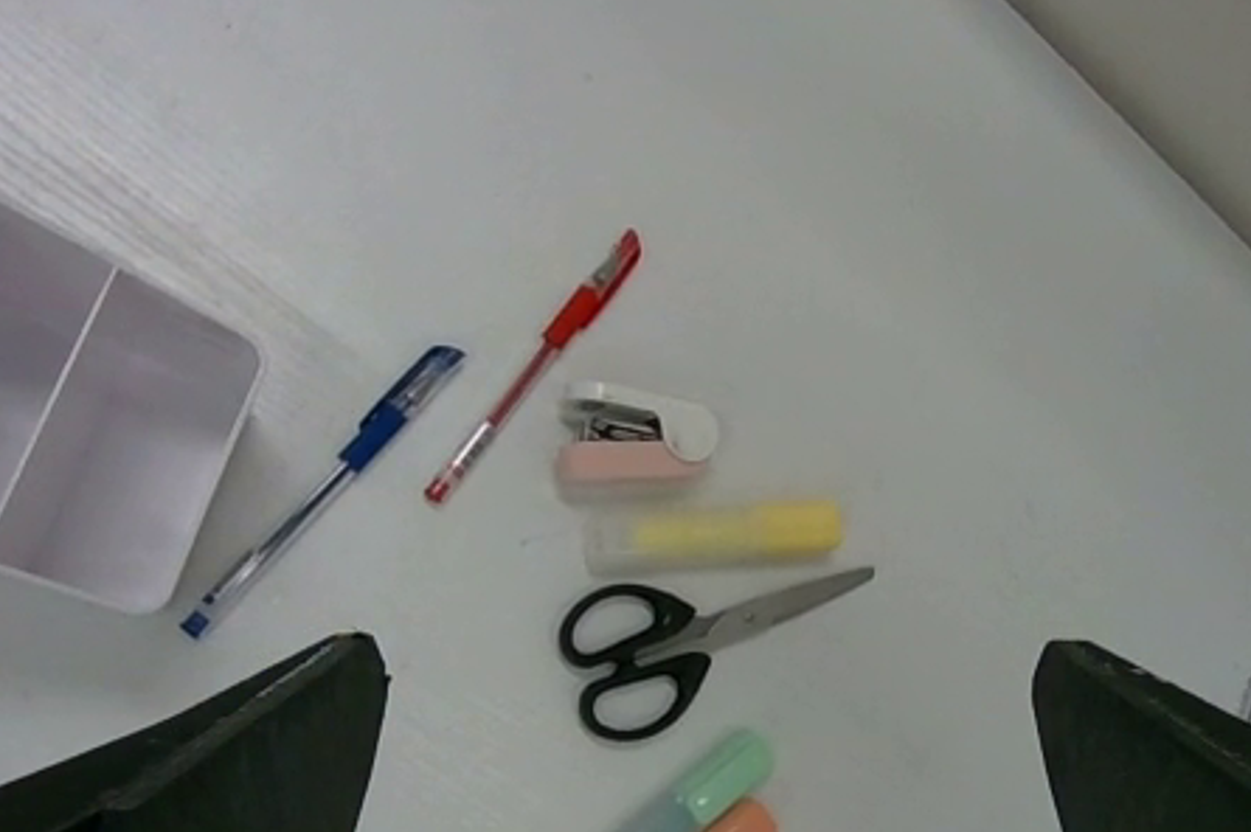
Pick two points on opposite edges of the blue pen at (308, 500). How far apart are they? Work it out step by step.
Real span ≈ 14.7 cm
Edge pixels: (183, 630), (454, 349)
Span in pixels = √((454 - 183)² + (630 - 349)²) = 390 px
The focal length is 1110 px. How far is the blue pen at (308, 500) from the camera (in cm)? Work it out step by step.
Depth = focal length × real span / span in pixels = 1110 × 14.7 / 390 = 41.8 cm
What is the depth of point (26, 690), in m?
0.37
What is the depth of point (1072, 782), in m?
0.13
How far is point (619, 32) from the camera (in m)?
0.50
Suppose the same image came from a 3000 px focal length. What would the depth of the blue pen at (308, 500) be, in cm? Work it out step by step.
Depth = focal length × real span / span in pixels = 3000 × 14.7 / 390 = 113.1 cm
